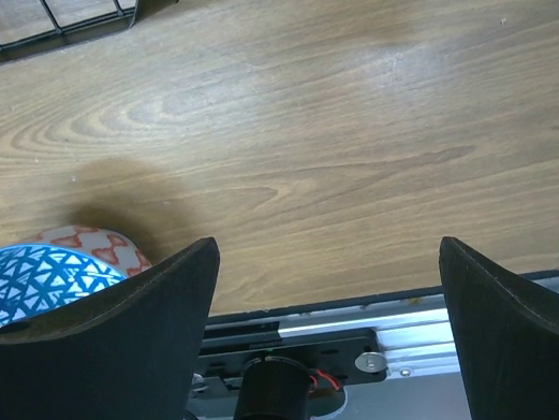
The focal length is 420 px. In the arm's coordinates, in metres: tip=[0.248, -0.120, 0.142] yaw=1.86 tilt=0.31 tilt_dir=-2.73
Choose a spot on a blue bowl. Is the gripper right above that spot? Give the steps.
Blue bowl: pixel (52, 275)
Spot straight below the gripper: (341, 109)
Gap right in the picture ≈ -0.219 m
Gap up in the picture ≈ -0.123 m
Picture right, in the arm's axes = (cos(yaw), sin(yaw)) = (cos(1.86), sin(1.86)) = (-0.285, 0.958)
Picture up, in the arm's axes = (-sin(yaw), cos(yaw)) = (-0.958, -0.285)
Move = gap right × picture right + gap up × picture up = -0.219 × (-0.285, 0.958) + (-0.123) × (-0.958, -0.285) = (0.180, -0.175) m
Goal = tip + move = (0.248, -0.120) + (0.180, -0.175) = (0.428, -0.295) m
Distance to move = √(0.180² + (-0.175)²) = 0.251 m
Lined up (within 0.02 m)? 0.251 ≥ 0.02, so no
